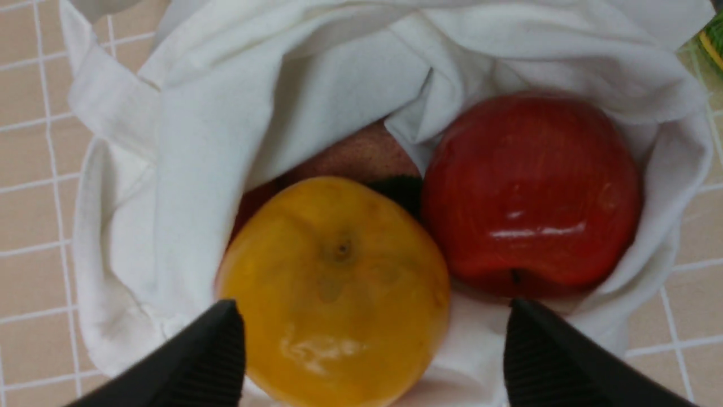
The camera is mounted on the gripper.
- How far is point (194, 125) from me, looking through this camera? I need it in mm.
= 159
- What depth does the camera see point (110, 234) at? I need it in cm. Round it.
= 18
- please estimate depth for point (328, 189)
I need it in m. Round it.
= 0.17
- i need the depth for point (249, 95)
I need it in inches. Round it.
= 6
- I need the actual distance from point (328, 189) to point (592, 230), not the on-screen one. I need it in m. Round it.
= 0.08
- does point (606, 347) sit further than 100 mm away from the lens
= yes
